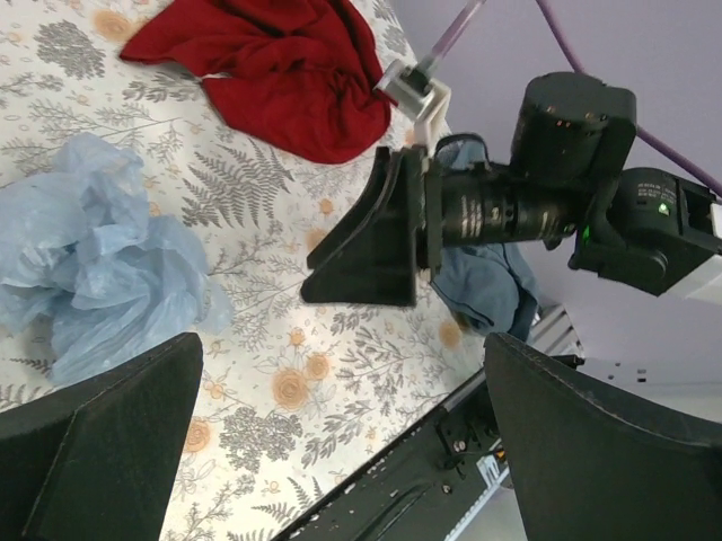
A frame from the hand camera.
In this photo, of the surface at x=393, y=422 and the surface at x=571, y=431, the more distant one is the surface at x=393, y=422.
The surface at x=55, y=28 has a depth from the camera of 451 millimeters.
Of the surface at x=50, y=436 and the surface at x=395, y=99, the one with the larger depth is the surface at x=395, y=99.
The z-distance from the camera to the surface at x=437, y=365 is 628 millimeters.
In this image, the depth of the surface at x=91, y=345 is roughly 322 millimeters.
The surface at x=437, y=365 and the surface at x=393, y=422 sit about 110 millimeters from each other.
